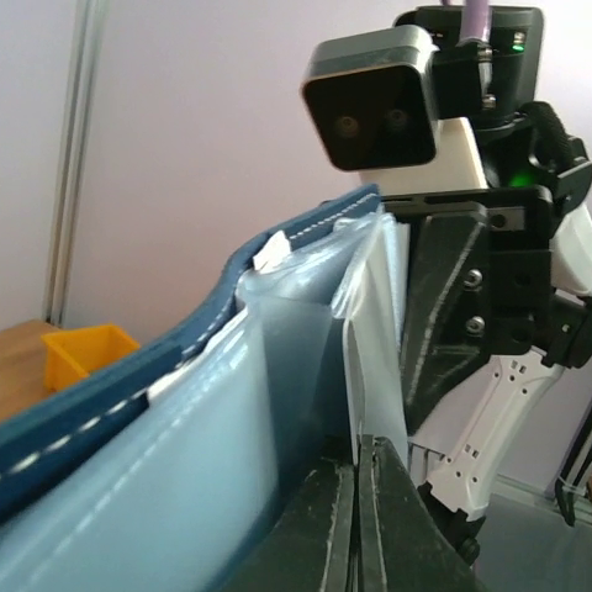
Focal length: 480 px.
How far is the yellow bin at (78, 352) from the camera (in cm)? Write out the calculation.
Physical size ≈ 12.5 cm
Edge pixels: (46, 365), (121, 328)
Size in pixels = √((121 - 46)² + (365 - 328)²) = 84 px
Distance from the camera = focal length × physical size / size in pixels = 480 × 12.5 / 84 = 71.4 cm
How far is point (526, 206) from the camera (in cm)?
19.1
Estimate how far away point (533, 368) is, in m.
0.509
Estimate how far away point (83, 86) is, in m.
0.809
